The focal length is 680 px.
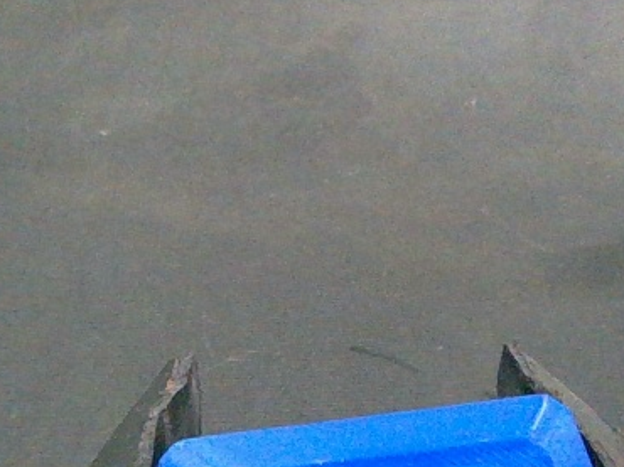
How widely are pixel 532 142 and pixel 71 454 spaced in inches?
13.90

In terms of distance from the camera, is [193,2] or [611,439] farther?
[193,2]

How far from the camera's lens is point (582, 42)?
581 mm

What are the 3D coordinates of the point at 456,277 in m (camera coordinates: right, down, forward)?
(0.081, 0.025, 0.388)

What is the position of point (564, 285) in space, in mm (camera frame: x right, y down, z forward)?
(138, 29, 379)

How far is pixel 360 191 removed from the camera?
1.478 feet

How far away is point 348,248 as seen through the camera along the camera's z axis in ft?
1.352

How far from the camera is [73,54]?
24.68 inches

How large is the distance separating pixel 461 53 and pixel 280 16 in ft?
0.603

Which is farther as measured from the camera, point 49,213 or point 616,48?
point 616,48

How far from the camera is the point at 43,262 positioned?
422mm

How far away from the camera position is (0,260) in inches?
16.78

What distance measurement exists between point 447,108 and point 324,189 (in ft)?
0.430

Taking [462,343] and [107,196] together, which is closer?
[462,343]

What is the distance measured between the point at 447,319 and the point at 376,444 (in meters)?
0.307

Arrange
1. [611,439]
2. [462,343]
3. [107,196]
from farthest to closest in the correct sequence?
[107,196] → [462,343] → [611,439]

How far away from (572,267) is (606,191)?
0.076 meters

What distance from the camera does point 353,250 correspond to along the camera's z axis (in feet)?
1.347

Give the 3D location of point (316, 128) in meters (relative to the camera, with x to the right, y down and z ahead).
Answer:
(0.003, -0.078, 0.510)

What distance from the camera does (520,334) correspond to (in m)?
0.356

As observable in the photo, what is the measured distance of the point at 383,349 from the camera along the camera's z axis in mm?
355

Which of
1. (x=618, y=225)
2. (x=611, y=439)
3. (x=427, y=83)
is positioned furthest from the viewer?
(x=427, y=83)

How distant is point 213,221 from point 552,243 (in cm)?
20.7
